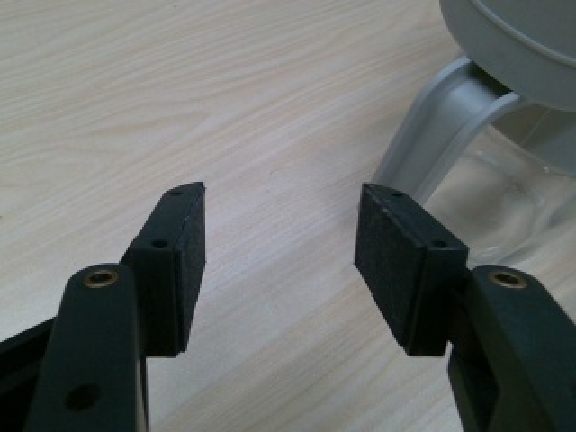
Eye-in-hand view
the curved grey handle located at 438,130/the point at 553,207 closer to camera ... the curved grey handle located at 438,130
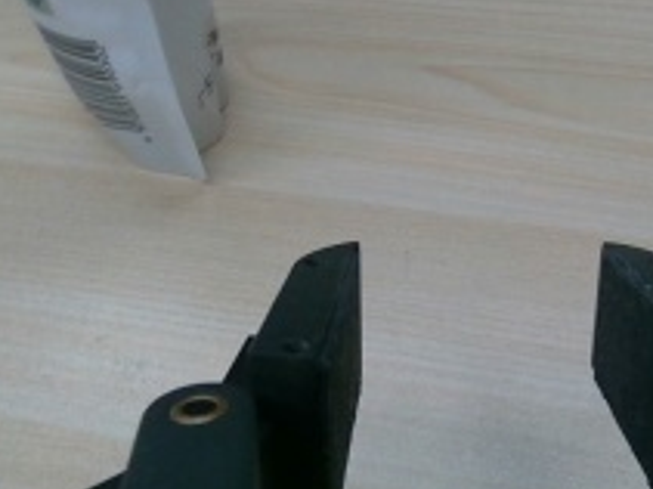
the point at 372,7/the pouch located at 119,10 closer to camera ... the pouch located at 119,10
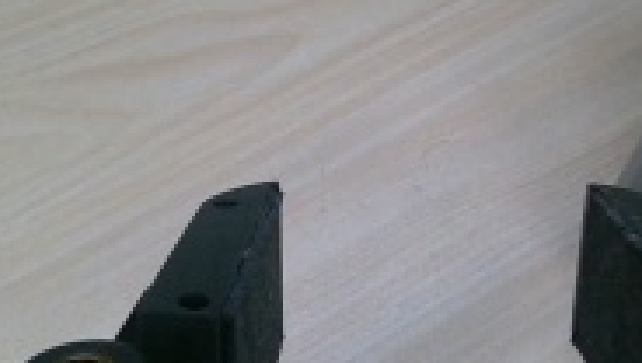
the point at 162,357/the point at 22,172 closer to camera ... the point at 162,357
